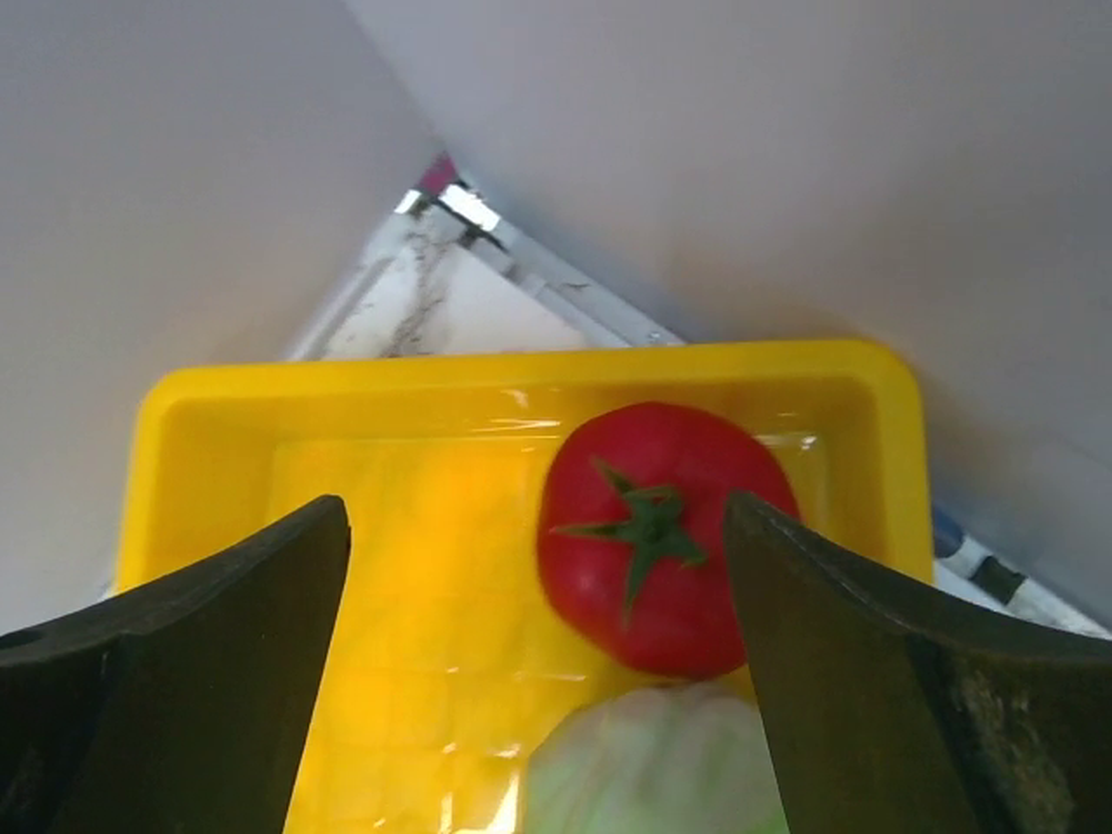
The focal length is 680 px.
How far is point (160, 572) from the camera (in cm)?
22.7
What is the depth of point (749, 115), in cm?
13.5
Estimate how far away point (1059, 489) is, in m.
0.18
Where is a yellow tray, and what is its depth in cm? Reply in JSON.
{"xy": [454, 669], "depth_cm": 25.2}
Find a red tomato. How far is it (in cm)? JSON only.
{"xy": [631, 560], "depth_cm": 18.1}
